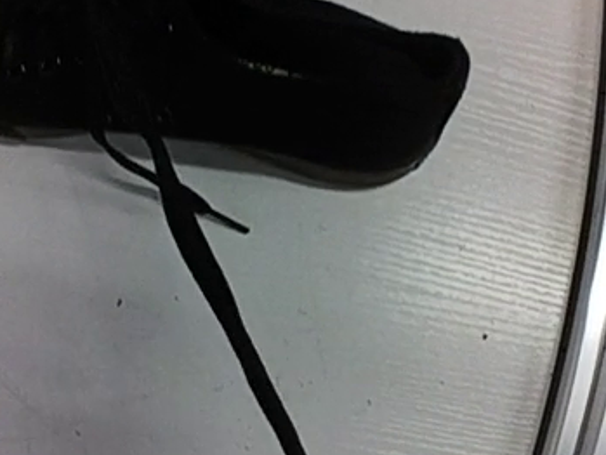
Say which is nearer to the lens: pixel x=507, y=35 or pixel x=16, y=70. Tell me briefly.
Pixel x=16, y=70.

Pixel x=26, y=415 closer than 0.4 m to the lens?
yes

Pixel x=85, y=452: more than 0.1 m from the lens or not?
yes

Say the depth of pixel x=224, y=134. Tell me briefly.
Estimated at 0.207 m.

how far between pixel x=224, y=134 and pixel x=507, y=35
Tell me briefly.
Around 0.140 m.

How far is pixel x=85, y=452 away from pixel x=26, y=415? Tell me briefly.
That's roughly 0.031 m.

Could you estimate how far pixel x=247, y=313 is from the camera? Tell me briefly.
Depth: 0.236 m.

